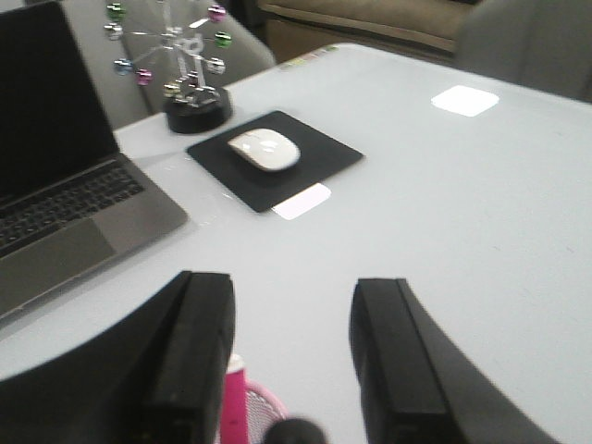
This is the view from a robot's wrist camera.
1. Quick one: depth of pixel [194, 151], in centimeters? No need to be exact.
approx. 64 centimeters
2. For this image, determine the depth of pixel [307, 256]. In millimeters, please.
approx. 450 millimeters
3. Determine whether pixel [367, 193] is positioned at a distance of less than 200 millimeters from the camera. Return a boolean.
false
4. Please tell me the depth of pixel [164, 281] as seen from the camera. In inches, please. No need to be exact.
approx. 18 inches
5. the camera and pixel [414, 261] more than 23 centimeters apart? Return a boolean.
true
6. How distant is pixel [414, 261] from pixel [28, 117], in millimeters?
approx. 486 millimeters
